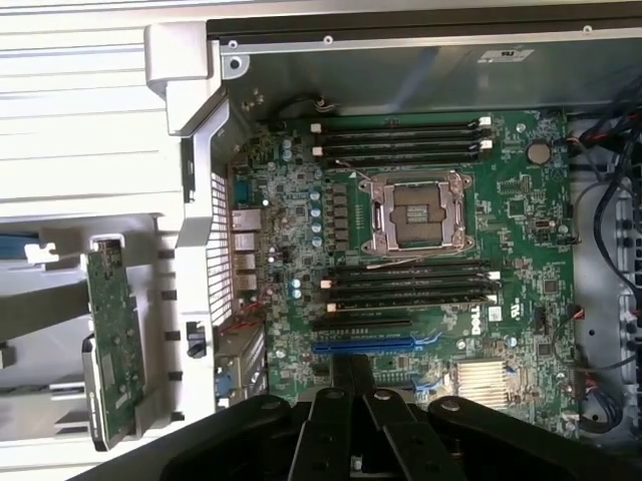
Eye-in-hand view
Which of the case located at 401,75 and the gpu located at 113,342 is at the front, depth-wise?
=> The case
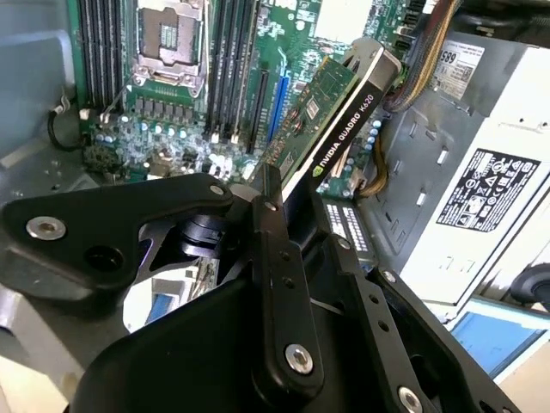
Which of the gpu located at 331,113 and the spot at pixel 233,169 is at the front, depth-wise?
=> The gpu located at 331,113
